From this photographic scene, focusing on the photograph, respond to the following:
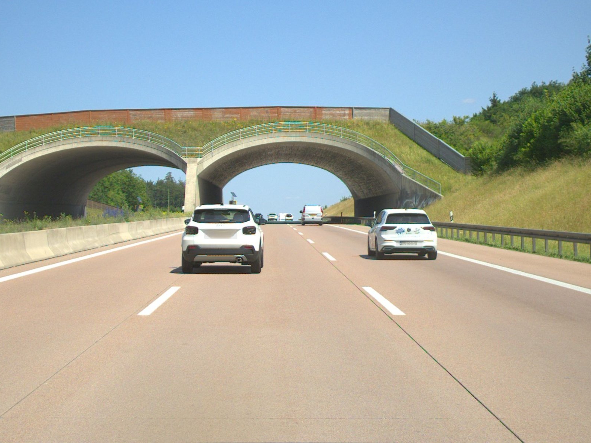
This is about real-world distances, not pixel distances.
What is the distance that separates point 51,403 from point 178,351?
3327 mm

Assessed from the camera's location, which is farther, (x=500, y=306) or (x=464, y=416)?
(x=500, y=306)

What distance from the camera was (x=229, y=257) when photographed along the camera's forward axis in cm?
2573

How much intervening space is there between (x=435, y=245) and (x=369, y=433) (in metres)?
25.8

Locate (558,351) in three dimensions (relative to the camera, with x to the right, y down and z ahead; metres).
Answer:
(2.71, 1.33, 13.06)

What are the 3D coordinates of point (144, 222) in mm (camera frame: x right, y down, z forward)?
(-7106, 63, 59466)

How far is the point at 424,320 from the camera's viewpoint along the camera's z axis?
16.4m

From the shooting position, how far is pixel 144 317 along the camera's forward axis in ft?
54.2

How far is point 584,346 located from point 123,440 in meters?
6.85

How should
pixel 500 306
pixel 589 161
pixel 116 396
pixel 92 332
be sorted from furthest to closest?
pixel 589 161
pixel 500 306
pixel 92 332
pixel 116 396

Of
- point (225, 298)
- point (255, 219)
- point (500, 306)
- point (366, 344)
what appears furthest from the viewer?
point (255, 219)

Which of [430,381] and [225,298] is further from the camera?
[225,298]

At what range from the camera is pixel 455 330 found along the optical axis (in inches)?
596

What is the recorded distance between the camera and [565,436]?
27.2 feet

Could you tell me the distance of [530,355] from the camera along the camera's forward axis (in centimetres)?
1262

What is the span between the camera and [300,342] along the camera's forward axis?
1366 cm

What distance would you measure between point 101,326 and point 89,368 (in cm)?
383

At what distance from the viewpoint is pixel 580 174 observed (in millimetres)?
70713

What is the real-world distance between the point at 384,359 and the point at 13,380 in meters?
3.62

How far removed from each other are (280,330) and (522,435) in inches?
269

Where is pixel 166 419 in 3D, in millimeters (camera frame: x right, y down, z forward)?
(-898, 1372, 8810)

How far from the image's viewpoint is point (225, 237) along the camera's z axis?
2575cm
